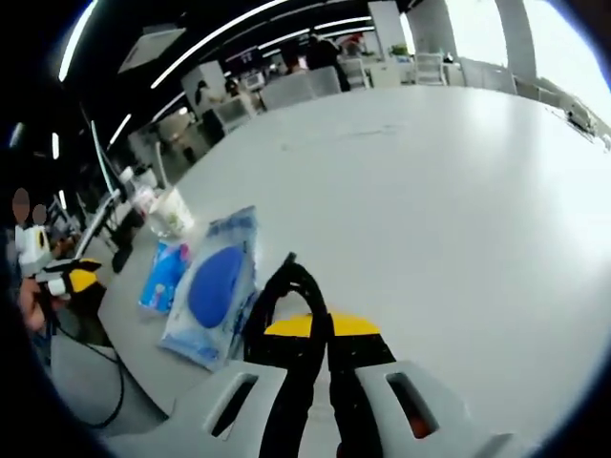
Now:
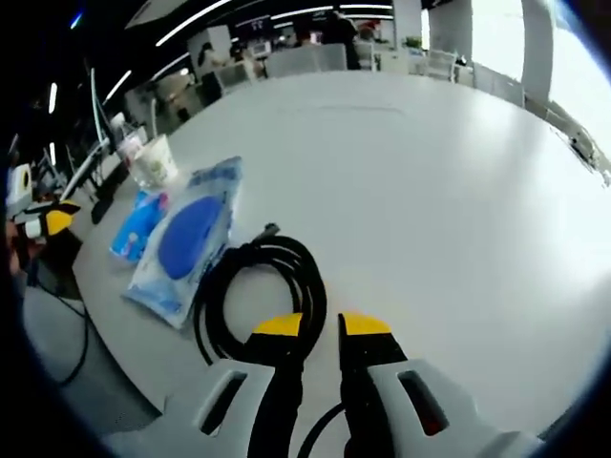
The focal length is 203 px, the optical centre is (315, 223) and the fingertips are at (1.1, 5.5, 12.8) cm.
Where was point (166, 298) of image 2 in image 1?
[203, 346]
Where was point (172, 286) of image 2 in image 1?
[207, 335]
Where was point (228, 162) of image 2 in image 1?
[243, 212]
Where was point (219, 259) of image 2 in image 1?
[249, 309]
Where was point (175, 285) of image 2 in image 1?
[209, 334]
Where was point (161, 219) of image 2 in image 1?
[186, 270]
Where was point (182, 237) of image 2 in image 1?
[210, 287]
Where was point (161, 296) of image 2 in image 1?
[198, 344]
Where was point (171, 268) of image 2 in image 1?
[203, 318]
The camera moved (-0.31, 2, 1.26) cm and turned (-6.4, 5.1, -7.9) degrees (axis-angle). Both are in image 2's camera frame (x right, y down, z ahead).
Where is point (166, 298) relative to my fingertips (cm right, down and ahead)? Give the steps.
Match in image 1: (203, 346)
Lens distortion: too large to triangulate
Estimated depth ≈ 14.6 cm
Right of the camera ≈ -14.4 cm
Down from the camera ≈ 7.3 cm
From the fingertips = (right, down, depth) - fingertips = (-14.4, 7.3, 14.6) - (1.1, 5.5, 12.8) = (-15.5, 1.8, 1.8) cm
Would the fingertips close on that exact spot? no
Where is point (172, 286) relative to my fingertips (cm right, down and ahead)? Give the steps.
Match in image 1: (207, 335)
Lens distortion: too large to triangulate
Estimated depth ≈ 15.9 cm
Right of the camera ≈ -14.4 cm
Down from the camera ≈ 6.4 cm
From the fingertips = (right, down, depth) - fingertips = (-14.4, 6.4, 15.9) - (1.1, 5.5, 12.8) = (-15.5, 0.9, 3.1) cm
Would the fingertips close on that exact spot? no
